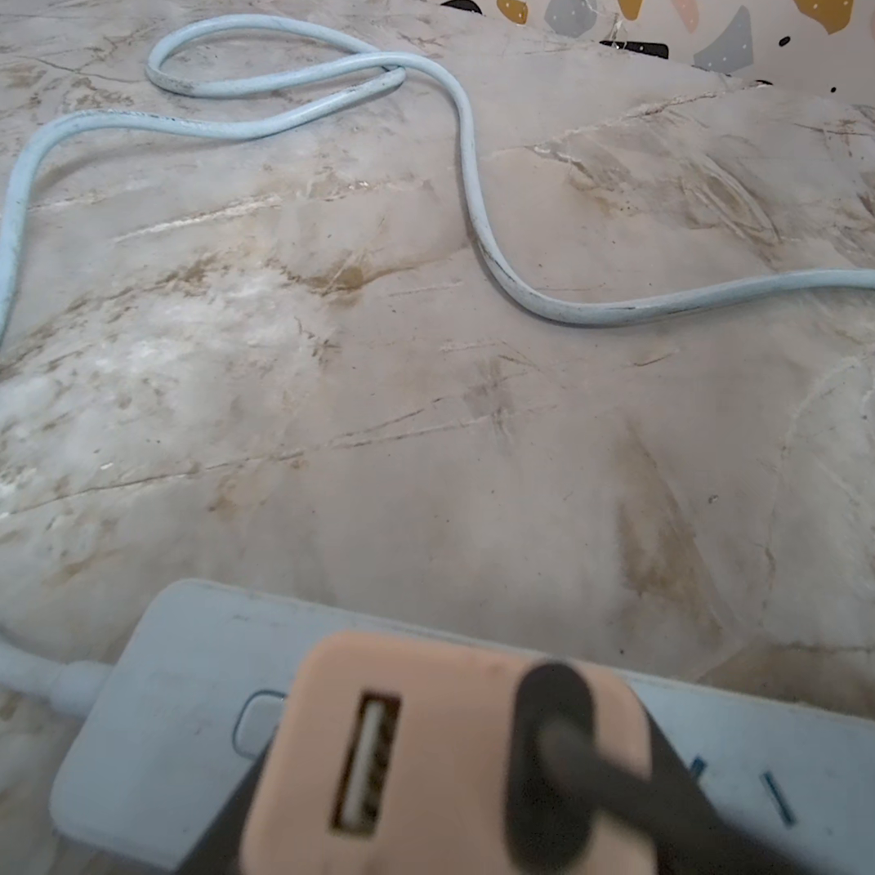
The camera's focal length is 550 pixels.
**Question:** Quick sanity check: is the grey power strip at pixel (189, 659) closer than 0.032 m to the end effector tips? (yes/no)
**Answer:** No.

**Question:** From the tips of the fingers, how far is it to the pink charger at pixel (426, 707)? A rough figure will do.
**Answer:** 4 cm.

